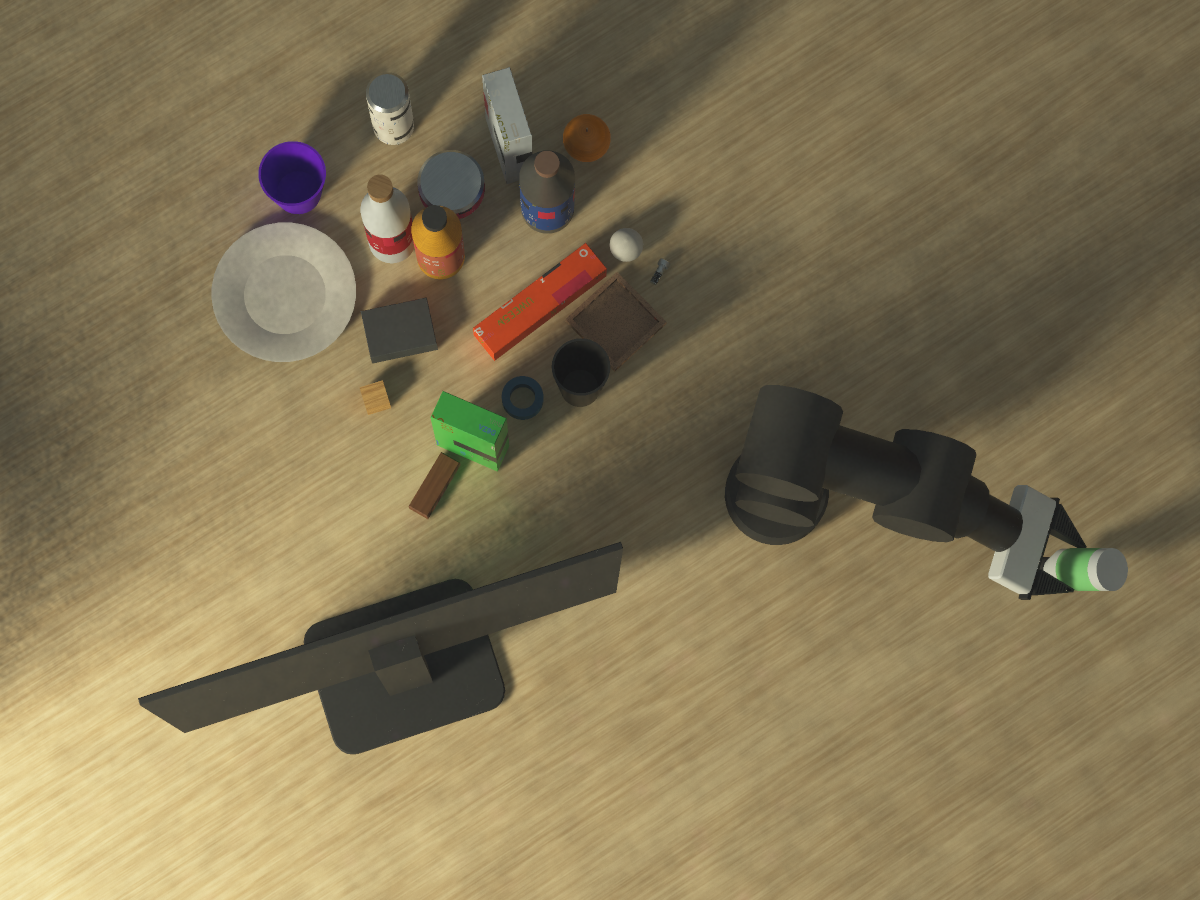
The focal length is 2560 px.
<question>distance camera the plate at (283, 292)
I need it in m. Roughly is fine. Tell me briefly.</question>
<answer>Maybe 3.2 m.</answer>
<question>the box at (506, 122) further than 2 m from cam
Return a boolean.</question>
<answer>true</answer>
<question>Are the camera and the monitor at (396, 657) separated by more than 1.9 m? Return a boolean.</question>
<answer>true</answer>
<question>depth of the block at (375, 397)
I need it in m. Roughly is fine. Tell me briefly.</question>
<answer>It's about 3.2 m away.</answer>
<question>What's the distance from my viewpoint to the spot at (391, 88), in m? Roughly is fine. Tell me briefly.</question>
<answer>Roughly 3.2 m.</answer>
